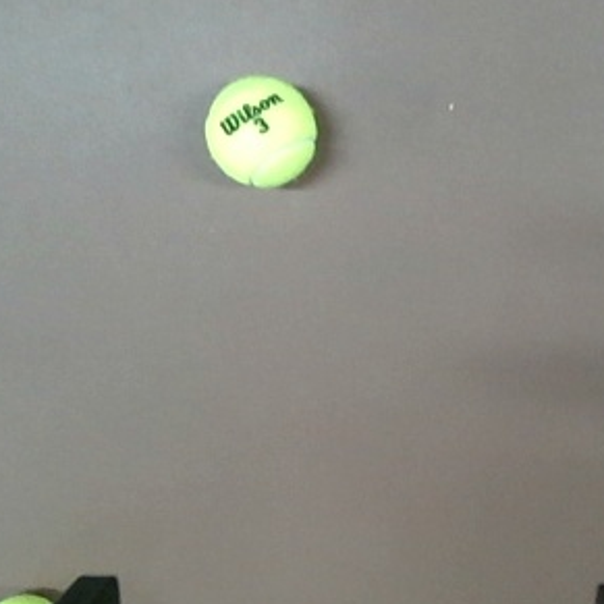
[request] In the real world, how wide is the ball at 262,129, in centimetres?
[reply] Something like 6.7 cm.
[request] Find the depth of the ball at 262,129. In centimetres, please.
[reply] I'd say 48.2 cm.
